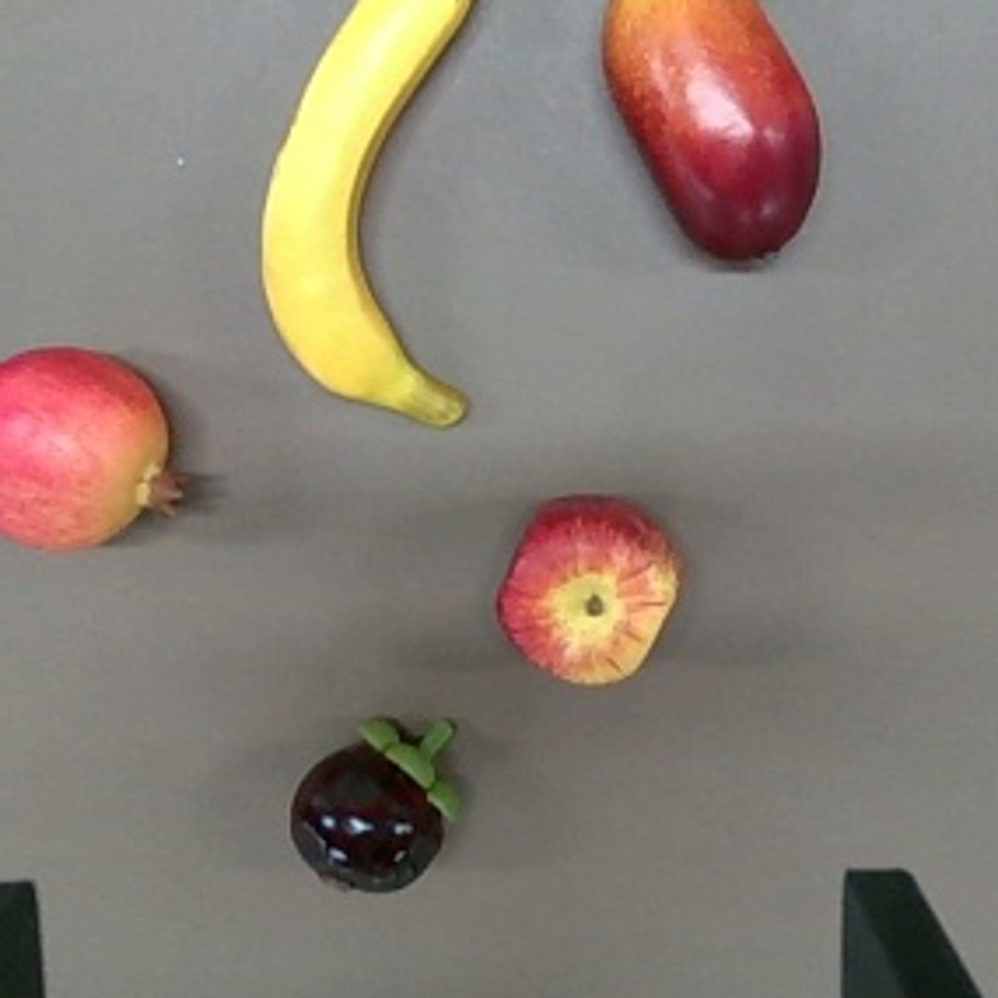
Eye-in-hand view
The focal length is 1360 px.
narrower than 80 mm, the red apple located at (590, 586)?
yes

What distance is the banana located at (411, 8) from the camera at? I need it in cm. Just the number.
49.4

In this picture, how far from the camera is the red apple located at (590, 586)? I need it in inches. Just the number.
19.5

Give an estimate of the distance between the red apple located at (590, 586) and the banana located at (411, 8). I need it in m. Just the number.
0.220

